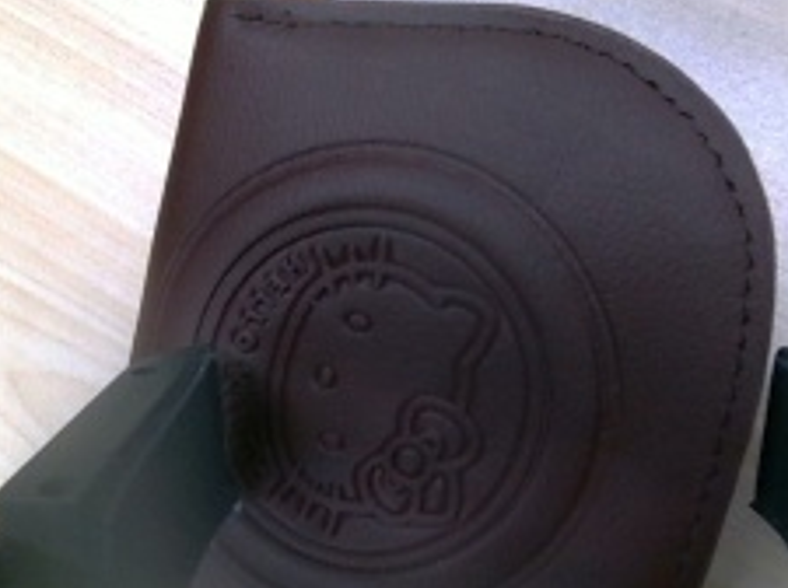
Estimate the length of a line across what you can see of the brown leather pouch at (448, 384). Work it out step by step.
True size ~ 6.7 cm
Edge pixels: (227, 373), (755, 400)
Size in the image = sqrt((755 - 227)**2 + (400 - 373)**2) = 529 px
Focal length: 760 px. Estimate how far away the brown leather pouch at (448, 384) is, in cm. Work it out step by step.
Depth = focal length * true size / size in the image = 760 * 6.7 / 529 = 9.6 cm
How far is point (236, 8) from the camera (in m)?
0.101
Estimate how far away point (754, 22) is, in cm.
11.0
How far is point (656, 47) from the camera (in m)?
0.114
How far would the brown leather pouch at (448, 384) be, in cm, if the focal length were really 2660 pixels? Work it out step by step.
Depth = focal length * true size / size in the image = 2660 * 6.7 / 529 = 33.7 cm
